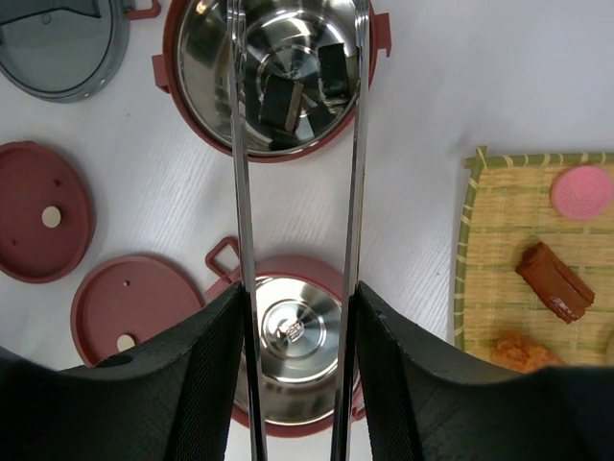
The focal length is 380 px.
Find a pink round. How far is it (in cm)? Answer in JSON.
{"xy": [582, 191], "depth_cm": 30.1}
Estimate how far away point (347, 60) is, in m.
0.284
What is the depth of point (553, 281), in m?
0.308
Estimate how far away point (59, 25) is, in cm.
34.1
